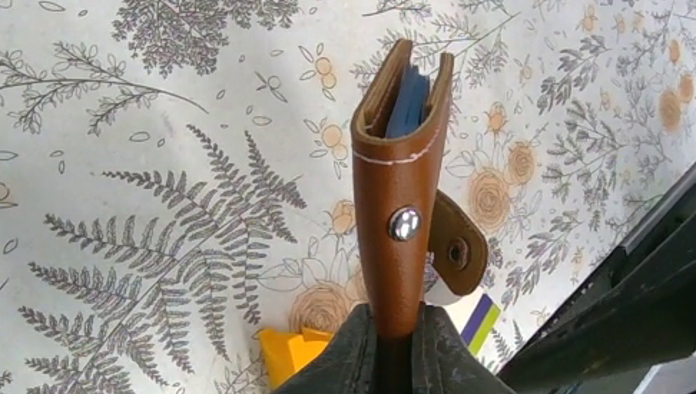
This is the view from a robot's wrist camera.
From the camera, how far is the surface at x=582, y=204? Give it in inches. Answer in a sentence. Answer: In camera coordinates, the surface at x=582, y=204 has a depth of 18.4 in.
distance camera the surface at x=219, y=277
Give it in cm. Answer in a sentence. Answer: The surface at x=219, y=277 appears at a camera distance of 29.8 cm.
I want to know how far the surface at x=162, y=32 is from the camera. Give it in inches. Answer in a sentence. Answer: In camera coordinates, the surface at x=162, y=32 has a depth of 11.3 in.
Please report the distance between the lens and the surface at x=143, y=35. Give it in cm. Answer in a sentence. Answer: The surface at x=143, y=35 sits 28.2 cm from the camera.
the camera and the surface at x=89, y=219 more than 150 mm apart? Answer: Yes.
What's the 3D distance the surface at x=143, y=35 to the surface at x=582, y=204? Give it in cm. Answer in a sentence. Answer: The surface at x=143, y=35 and the surface at x=582, y=204 sit about 33.7 cm from each other.
